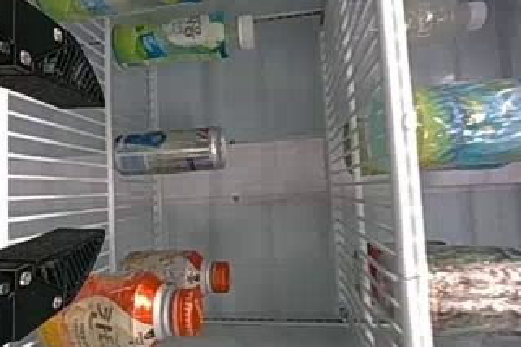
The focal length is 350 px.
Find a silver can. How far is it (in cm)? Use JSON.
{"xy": [171, 151], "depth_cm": 41.5}
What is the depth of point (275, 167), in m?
0.553
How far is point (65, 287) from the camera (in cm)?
14.3
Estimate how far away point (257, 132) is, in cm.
57.2
